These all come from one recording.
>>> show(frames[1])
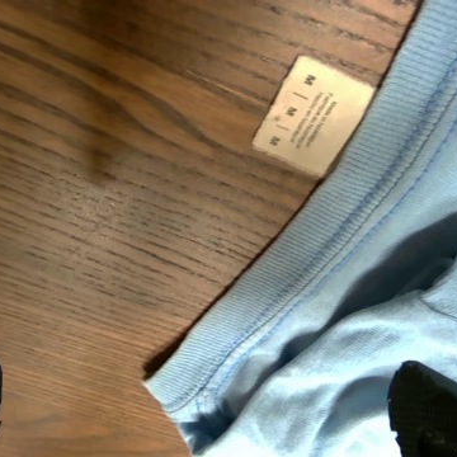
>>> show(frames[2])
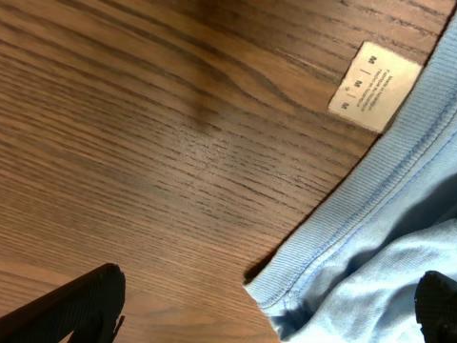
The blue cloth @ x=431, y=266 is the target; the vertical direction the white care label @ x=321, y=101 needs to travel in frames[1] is down.
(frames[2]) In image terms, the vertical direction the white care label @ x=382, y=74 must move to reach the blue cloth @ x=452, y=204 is down.
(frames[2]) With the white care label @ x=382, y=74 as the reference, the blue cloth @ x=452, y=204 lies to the right in the picture.
